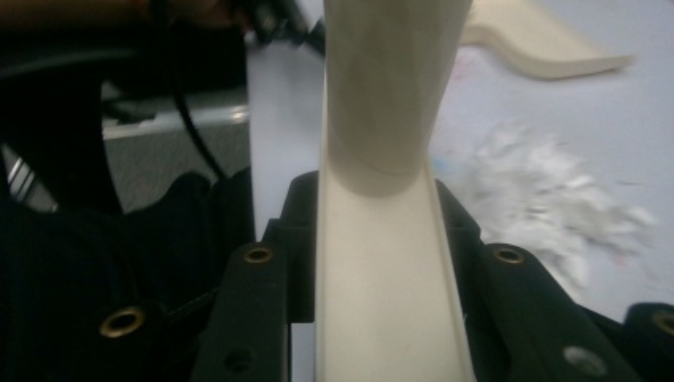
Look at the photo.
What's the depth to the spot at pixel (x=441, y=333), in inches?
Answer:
2.6 in
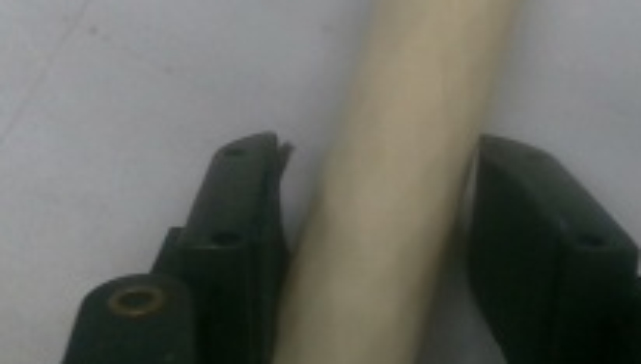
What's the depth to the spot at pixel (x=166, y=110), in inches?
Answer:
4.7 in
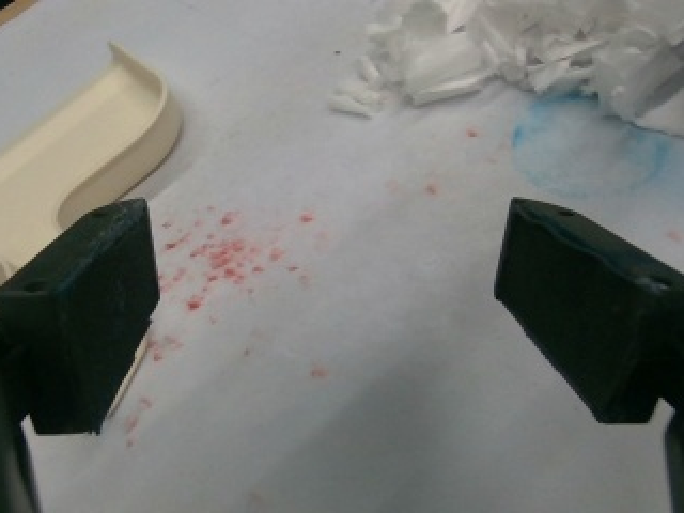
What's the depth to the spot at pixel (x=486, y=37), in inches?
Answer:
7.6 in
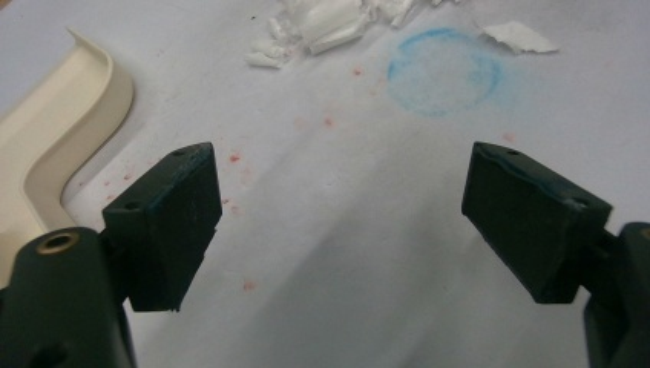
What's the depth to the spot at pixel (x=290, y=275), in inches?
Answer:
4.7 in
